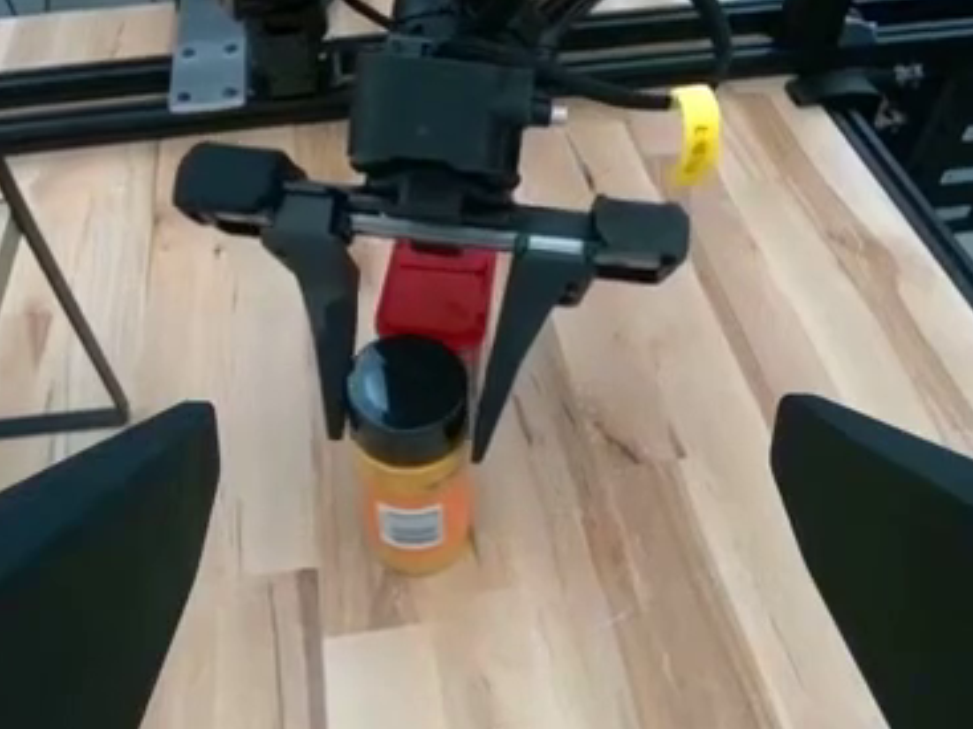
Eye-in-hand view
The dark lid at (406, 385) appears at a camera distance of three hundred five millimetres.
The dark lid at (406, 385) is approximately forty-one millimetres in width.
